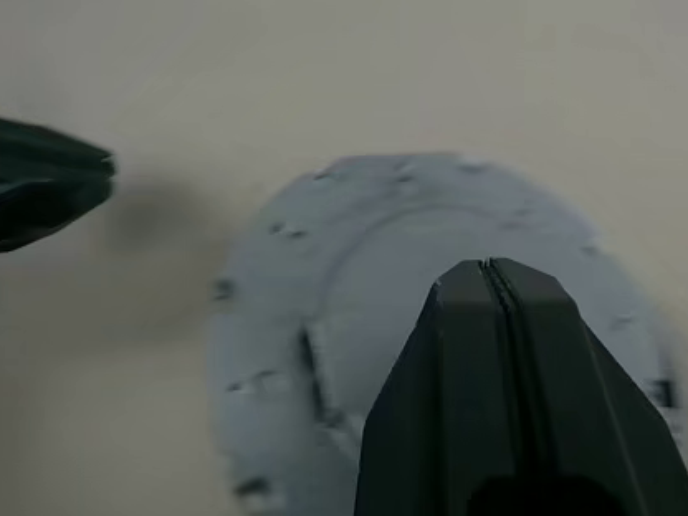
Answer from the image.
real distance the spot at (563, 257) to the spot at (227, 429) (metres): 0.066
real distance the spot at (396, 234) to the spot at (463, 313) (metres): 0.048
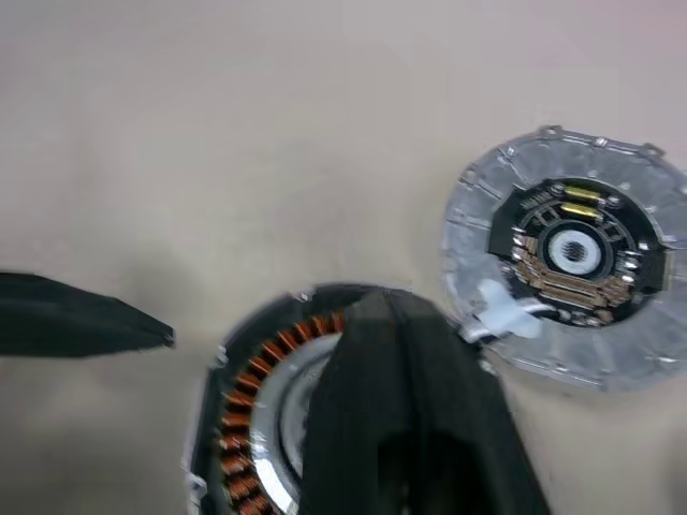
real distance the spot at (608, 181) to the spot at (413, 384) (metres): 0.123
real distance the spot at (159, 333) to the spot at (320, 268) (metres): 0.076
